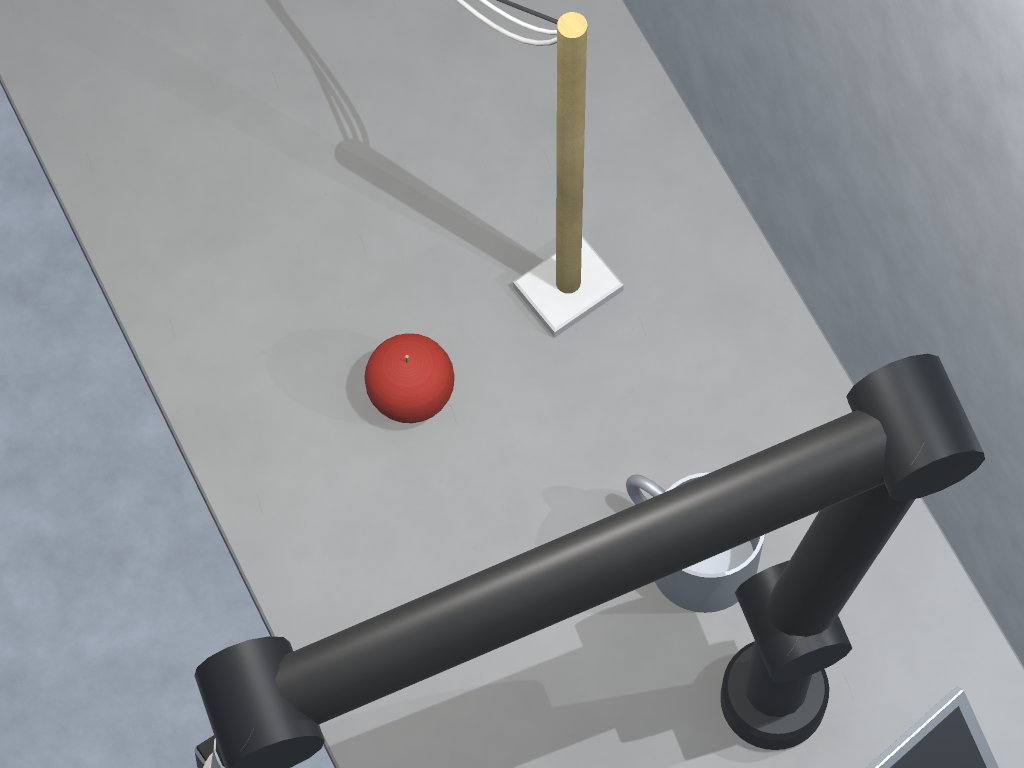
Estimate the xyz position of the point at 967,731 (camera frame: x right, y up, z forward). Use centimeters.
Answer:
(32.9, -25.1, 199.8)

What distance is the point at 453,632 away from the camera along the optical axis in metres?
1.678

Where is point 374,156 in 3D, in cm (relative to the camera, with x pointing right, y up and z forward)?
(-11.6, 19.3, 234.2)

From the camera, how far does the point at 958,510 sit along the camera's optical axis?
277.0cm

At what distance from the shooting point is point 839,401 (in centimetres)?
224.8

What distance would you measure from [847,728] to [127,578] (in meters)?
1.053

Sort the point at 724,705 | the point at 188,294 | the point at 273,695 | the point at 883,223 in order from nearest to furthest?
the point at 273,695, the point at 724,705, the point at 188,294, the point at 883,223

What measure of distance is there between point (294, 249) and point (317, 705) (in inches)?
27.45

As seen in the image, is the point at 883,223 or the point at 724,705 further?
the point at 883,223

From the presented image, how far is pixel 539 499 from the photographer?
87.29 inches

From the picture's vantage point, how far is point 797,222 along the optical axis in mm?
2856

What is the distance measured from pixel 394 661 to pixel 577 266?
0.623 meters

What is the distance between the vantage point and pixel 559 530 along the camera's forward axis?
2207 mm

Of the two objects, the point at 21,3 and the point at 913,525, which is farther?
the point at 21,3

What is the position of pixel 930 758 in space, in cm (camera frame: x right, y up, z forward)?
(30.0, -26.9, 198.6)

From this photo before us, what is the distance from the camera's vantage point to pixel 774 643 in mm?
1941

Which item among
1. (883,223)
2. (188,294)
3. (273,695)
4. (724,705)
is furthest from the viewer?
(883,223)

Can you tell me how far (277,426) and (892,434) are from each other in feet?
2.362

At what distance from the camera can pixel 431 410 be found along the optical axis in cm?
220.6

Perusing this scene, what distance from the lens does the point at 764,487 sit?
1.667 metres

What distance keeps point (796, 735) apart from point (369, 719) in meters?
0.330

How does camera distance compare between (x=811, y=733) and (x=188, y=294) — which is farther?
(x=188, y=294)

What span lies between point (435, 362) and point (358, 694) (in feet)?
1.816
